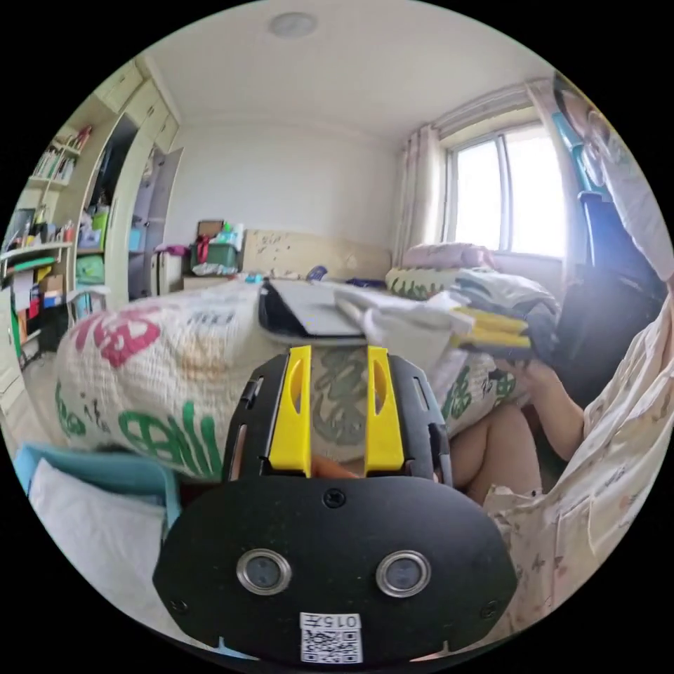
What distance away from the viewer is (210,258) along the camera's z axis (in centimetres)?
238.5

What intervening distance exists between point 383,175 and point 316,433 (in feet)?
14.720

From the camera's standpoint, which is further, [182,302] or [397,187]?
[397,187]

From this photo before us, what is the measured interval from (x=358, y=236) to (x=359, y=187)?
3.296ft

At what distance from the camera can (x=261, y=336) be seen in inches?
12.40

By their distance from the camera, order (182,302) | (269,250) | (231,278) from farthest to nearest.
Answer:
(269,250) > (231,278) > (182,302)

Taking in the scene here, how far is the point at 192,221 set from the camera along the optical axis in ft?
7.742

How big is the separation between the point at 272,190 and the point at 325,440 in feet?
12.409

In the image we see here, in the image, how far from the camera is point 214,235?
98.98 inches

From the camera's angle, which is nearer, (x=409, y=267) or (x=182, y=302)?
(x=182, y=302)

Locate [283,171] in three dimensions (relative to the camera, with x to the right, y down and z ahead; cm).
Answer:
(-97.4, -296.6, 255.0)

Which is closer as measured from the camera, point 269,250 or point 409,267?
point 409,267

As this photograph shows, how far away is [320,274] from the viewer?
3.236 meters

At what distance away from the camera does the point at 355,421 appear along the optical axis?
13.18 inches

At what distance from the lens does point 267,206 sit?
8.975 ft

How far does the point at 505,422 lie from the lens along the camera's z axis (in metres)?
0.538

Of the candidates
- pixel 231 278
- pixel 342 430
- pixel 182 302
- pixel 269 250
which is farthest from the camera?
pixel 269 250

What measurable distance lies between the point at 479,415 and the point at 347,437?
0.479 m

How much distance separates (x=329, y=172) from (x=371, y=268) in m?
2.015

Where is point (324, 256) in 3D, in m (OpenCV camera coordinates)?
(-0.279, -1.549, 3.313)

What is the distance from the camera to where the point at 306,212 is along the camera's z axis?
297.4 centimetres

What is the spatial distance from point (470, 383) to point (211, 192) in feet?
13.407

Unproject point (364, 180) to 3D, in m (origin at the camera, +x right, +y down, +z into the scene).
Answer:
(0.447, -3.099, 2.970)
